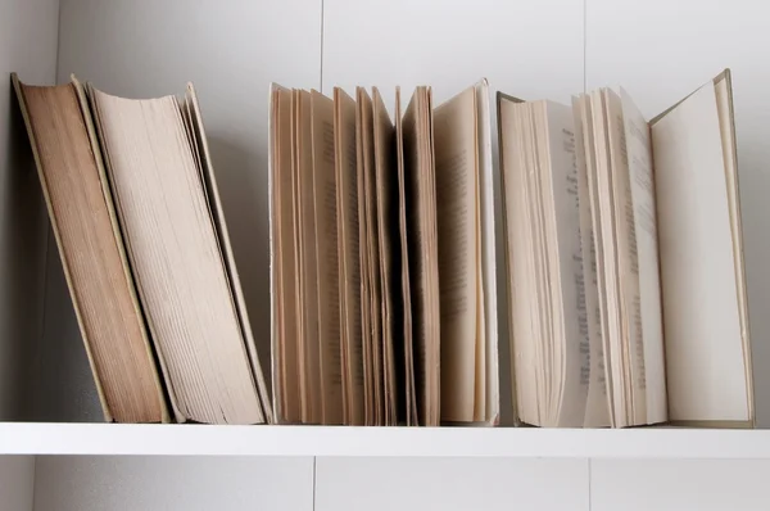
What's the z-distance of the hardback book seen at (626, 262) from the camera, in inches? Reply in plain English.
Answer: The camera sees the hardback book seen at (626, 262) at a depth of 32.2 in.
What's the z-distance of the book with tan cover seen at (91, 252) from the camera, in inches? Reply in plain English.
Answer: The camera sees the book with tan cover seen at (91, 252) at a depth of 32.7 in.
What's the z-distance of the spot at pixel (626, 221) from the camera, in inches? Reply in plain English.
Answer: The camera sees the spot at pixel (626, 221) at a depth of 32.6 in.
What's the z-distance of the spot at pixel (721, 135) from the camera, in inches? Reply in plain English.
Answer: The camera sees the spot at pixel (721, 135) at a depth of 32.8 in.
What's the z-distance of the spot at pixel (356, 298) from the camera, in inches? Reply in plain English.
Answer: The camera sees the spot at pixel (356, 298) at a depth of 32.4 in.
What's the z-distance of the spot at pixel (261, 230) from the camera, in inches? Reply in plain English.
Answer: The camera sees the spot at pixel (261, 230) at a depth of 37.3 in.
